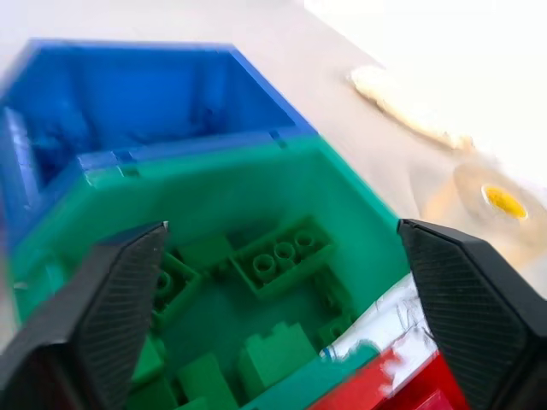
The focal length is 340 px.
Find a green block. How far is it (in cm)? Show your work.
Position in the image: (270, 358)
Endpoints: (240, 375), (303, 333)
Apparent size = √((303 − 240)² + (375 − 333)²) = 76 px
Real size ≈ 3.7 cm
Distance = focal length × real size ÷ apparent size = 340 × 3.7 ÷ 76 = 16.6 cm
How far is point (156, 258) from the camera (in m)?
0.091
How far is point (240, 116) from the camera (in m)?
0.265
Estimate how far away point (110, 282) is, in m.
0.064
